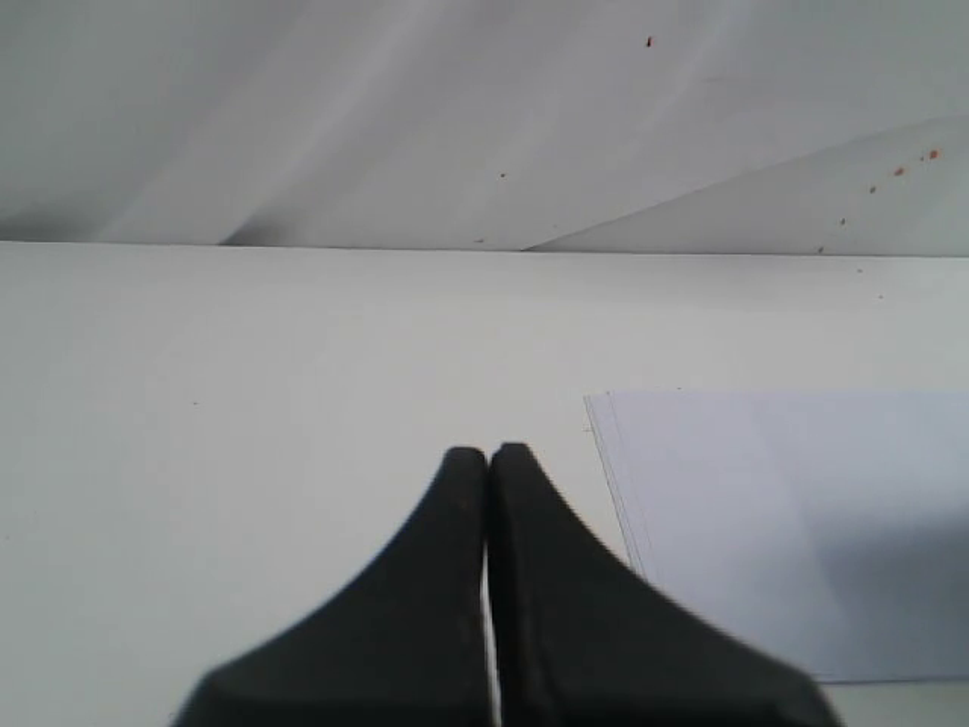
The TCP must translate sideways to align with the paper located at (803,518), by 17.2 centimetres right.
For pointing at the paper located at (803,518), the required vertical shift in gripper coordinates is down.
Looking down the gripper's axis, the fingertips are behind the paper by 24.4 centimetres.
